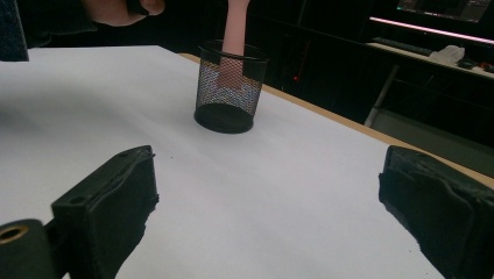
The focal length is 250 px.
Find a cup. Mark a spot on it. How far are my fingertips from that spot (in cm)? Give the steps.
Where the fingertips would meet: pixel (266, 154), depth ≈ 11.2 cm
Cup: pixel (232, 72), depth ≈ 28.7 cm
Ahead = object depth - fingertip depth = 28.7 - 11.2 = 17.5 cm
Right of the fingertips ≈ -2.5 cm
Down from the fingertips ≈ -8.2 cm
Straight-line distance = √(ahead² + right² + down²) = √(17.5² + (-2.5)² + (-8.2)²) = 19.5 cm
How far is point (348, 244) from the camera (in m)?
0.20
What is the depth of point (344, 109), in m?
1.75
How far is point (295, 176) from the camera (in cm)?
27.1
